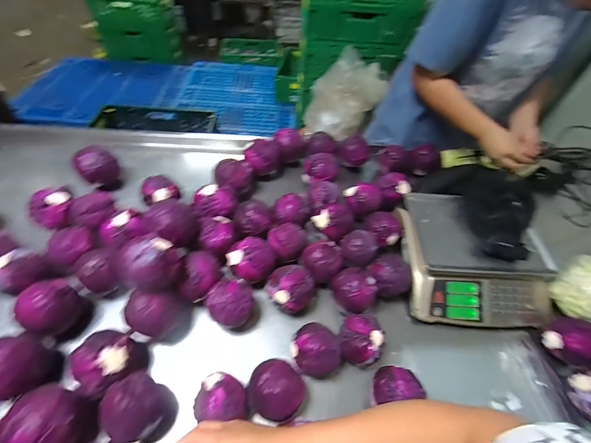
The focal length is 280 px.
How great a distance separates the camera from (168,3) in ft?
7.026

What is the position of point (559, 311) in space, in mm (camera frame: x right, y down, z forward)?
(536, 183, 576)

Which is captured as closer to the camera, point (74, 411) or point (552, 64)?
point (74, 411)

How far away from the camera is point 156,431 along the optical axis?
0.491 metres

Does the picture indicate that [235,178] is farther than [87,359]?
Yes

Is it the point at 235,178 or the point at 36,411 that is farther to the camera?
the point at 235,178

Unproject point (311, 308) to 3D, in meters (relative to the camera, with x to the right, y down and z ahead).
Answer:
(0.039, 0.208, 0.678)

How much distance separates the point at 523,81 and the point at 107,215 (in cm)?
103.3

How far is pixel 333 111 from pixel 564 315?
1076 millimetres

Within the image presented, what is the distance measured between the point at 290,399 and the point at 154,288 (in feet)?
1.019

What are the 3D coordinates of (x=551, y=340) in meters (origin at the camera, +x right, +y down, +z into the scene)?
(0.501, 0.233, 0.554)

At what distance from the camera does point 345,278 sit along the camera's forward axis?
0.613 metres

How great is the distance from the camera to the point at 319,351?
0.527 m

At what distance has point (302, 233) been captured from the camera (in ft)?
2.282

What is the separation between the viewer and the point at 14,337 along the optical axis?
0.507 metres

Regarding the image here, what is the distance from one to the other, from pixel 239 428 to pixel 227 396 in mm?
127

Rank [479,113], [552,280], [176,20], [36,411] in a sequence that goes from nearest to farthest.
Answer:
[36,411]
[552,280]
[479,113]
[176,20]

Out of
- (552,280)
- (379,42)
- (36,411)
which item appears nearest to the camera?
(36,411)

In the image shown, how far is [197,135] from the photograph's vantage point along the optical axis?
43.43 inches

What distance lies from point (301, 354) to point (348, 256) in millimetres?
241

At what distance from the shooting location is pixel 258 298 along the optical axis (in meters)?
0.658

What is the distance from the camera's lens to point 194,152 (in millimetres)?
1037

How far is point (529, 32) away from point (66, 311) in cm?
117.8
